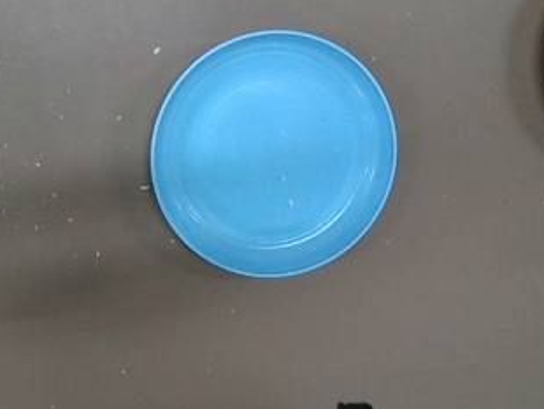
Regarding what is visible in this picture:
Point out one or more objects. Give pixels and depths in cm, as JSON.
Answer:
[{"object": "blue plate", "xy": [276, 153], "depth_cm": 56.1}]

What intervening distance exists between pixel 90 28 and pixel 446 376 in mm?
438

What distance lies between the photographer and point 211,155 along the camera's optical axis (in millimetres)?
549

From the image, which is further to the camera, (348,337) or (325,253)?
(348,337)

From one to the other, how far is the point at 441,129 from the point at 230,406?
0.301 m

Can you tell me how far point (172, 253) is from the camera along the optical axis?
567mm

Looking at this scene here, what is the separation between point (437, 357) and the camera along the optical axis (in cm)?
64.3

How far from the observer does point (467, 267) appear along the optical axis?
62.9 centimetres

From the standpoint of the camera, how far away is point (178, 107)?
0.528 meters

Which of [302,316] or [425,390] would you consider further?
[425,390]

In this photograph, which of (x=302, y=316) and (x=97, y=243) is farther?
(x=302, y=316)

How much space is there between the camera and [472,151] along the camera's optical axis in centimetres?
60.4

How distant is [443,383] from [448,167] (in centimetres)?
19.9

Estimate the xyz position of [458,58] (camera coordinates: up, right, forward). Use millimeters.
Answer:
(122, 153, 582)

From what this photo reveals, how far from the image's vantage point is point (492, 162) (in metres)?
0.610

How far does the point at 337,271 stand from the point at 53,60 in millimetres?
296

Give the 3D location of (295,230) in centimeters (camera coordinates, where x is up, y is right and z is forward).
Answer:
(-2.1, 1.8, 57.9)

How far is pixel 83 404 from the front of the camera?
22.85 inches
